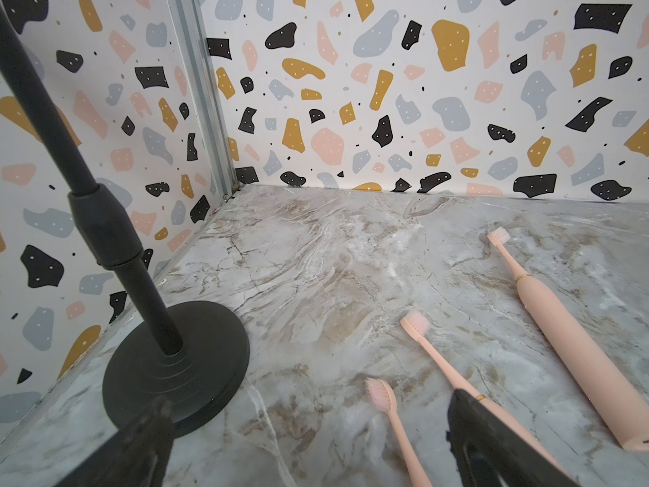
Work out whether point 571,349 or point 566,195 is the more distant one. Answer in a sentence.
The more distant is point 566,195.
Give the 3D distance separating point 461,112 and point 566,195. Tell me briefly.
Roughly 21.3 cm.
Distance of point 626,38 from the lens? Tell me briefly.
Depth: 36.0 cm.
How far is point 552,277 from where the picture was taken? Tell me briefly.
Roughly 29.9 cm from the viewpoint.
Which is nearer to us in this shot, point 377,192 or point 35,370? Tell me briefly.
Point 35,370.
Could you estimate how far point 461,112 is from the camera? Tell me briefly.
Approximately 42.4 cm.
